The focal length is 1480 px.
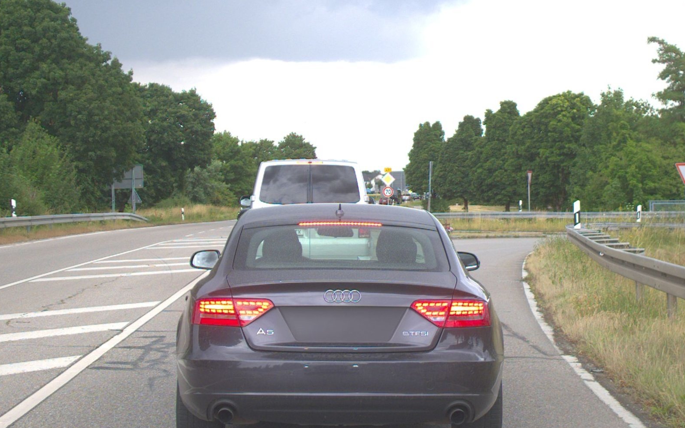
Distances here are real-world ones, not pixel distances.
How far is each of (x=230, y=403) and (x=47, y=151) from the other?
57.9m

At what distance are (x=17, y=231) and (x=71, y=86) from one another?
31.3 metres

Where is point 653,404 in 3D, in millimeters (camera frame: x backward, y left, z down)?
(-10189, -2137, 1299)

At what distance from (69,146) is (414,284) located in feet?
190

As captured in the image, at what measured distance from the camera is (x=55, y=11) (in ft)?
257

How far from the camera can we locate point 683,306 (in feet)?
49.0

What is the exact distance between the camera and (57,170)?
208ft

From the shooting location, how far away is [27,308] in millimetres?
18365

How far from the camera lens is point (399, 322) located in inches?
295

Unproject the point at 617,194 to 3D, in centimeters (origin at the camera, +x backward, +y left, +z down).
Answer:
(-7890, -1463, -102)

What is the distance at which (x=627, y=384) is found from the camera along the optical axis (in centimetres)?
1130

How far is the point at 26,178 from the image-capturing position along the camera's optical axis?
55.1 m

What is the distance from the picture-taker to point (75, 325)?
53.0ft

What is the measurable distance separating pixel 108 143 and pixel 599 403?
6649 cm

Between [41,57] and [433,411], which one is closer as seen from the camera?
[433,411]

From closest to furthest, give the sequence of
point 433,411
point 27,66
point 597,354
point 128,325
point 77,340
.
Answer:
point 433,411, point 597,354, point 77,340, point 128,325, point 27,66

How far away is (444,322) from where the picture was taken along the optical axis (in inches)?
296

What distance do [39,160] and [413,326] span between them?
5727cm

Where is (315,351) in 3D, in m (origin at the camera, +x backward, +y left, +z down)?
(-7.47, 0.14, 0.69)

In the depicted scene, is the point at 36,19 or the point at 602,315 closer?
the point at 602,315

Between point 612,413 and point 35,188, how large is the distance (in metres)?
47.8

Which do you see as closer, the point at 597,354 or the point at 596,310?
the point at 597,354

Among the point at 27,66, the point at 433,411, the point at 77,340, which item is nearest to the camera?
the point at 433,411
